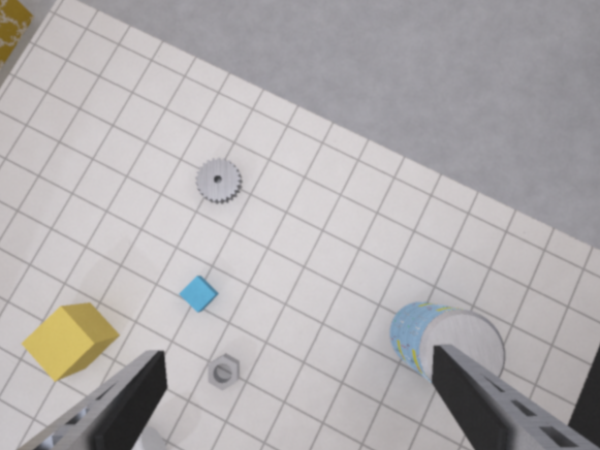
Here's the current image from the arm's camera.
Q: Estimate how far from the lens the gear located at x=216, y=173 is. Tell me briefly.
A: Depth: 0.423 m.
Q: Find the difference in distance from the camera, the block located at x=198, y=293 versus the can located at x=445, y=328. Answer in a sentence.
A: The block located at x=198, y=293 is 0.093 m farther back.
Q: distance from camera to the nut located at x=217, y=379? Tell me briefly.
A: Somewhere near 0.394 m.
